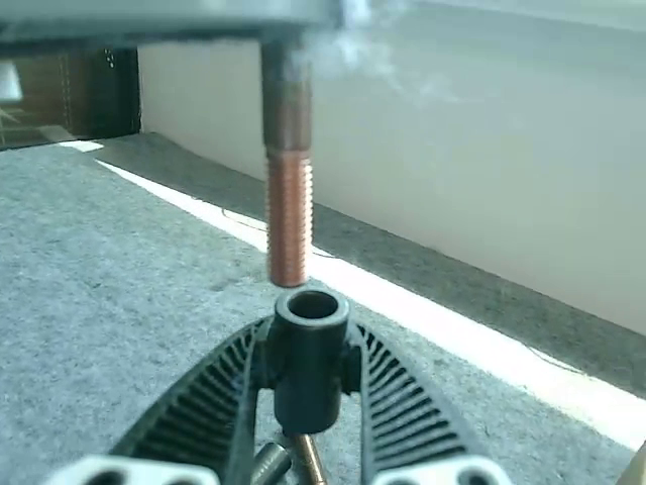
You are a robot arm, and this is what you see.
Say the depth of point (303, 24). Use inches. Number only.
3.5
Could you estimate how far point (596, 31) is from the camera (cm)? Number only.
37.4
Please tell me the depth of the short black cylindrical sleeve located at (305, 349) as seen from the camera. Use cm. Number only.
11.4
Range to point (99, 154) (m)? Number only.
0.631
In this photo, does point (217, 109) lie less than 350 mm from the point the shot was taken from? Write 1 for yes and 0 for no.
0
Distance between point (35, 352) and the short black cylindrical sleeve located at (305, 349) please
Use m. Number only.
0.262
